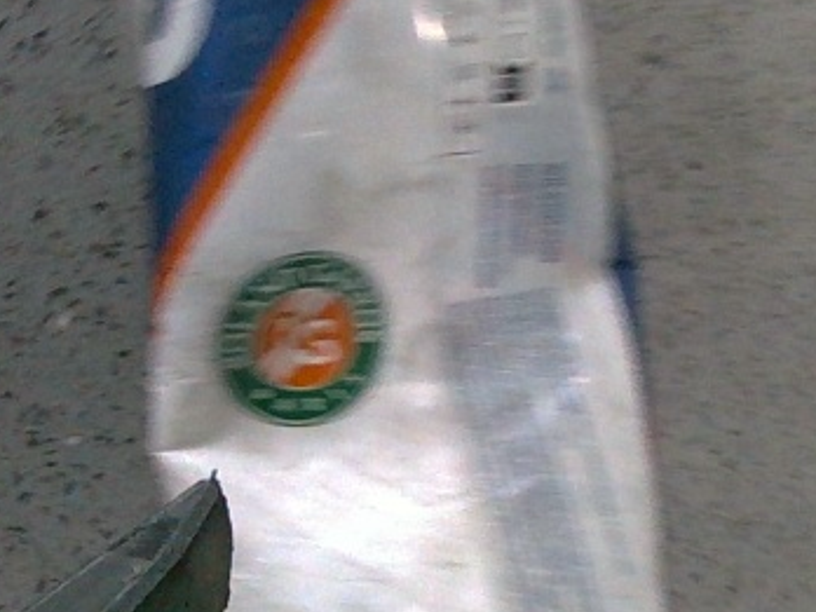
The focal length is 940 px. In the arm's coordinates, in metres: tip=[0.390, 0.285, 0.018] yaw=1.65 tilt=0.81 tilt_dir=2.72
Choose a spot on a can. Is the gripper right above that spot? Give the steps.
Can: at (392, 320)
Going straight down, the gripper lands at: (416, 491)
Error right in the image ≈ -0.006 m
Error up in the image ≈ 0.028 m
Image right, in the arm's axes = (cos(yaw), sin(yaw)) = (cos(1.65), sin(1.65)) = (-0.079, 0.997)
Image up, in the arm's axes = (-sin(yaw), cos(yaw)) = (-0.997, -0.079)
Move = error right * image right + error up * image up = -0.006 * (-0.079, 0.997) + 0.028 * (-0.997, -0.079) = (-0.027, -0.008) m
New position = tip + move = (0.390, 0.285) + (-0.027, -0.008) = (0.363, 0.277) m
Distance to move = sqrt((-0.027)^2 + (-0.008)^2) = 0.028 m
Lined up (within 0.02 m)? 0.028 >= 0.02, so no
